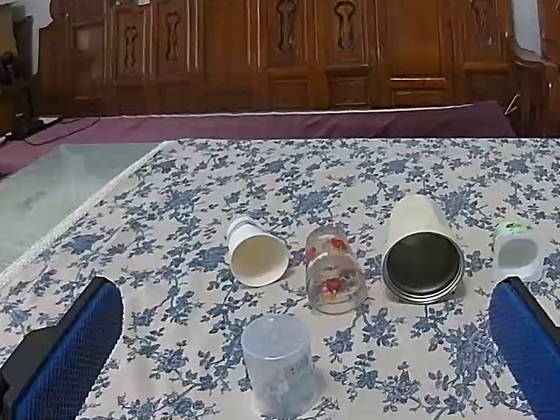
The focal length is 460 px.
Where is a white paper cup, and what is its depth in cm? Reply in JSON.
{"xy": [257, 257], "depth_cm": 53.4}
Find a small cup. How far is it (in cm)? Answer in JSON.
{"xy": [277, 353], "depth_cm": 33.0}
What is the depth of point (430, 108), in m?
1.483
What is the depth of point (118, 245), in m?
0.647
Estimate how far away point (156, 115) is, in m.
1.794
